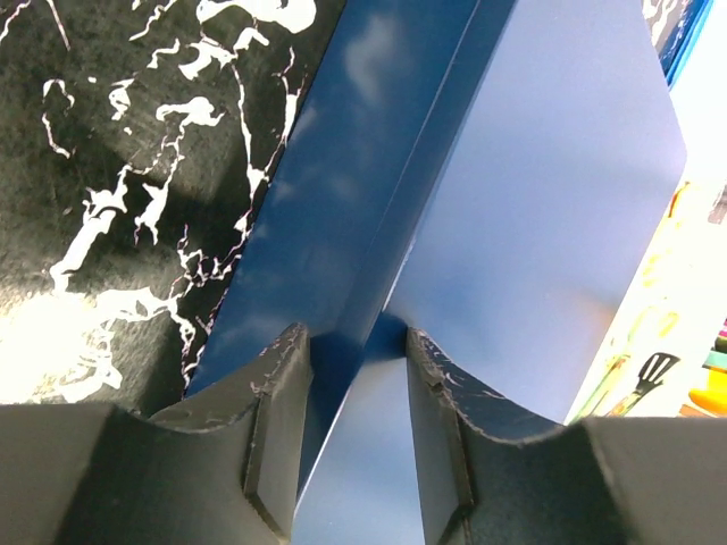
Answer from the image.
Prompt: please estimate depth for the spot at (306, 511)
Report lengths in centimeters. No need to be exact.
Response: 14 cm

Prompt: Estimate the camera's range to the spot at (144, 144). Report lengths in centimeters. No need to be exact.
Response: 16 cm

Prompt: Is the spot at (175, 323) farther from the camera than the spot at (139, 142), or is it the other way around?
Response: The spot at (175, 323)

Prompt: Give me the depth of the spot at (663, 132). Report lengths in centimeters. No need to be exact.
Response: 23 cm

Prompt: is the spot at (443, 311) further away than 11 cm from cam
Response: Yep

